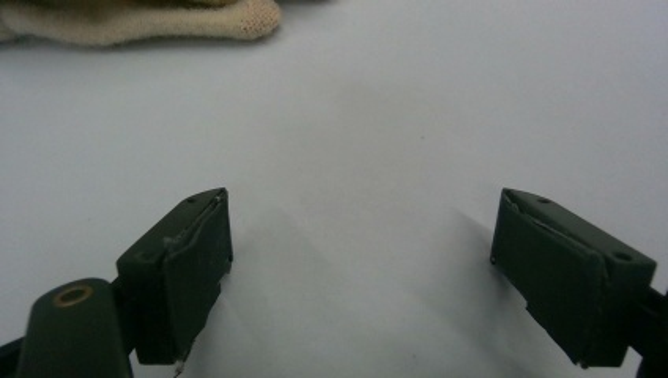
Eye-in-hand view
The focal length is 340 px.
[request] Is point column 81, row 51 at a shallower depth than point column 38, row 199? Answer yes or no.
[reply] no
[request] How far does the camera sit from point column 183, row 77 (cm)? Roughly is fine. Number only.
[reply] 14
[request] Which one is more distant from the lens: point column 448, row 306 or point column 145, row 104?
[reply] point column 145, row 104
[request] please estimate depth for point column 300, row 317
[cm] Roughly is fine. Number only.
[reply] 10
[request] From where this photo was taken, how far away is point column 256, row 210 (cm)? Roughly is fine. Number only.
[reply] 11
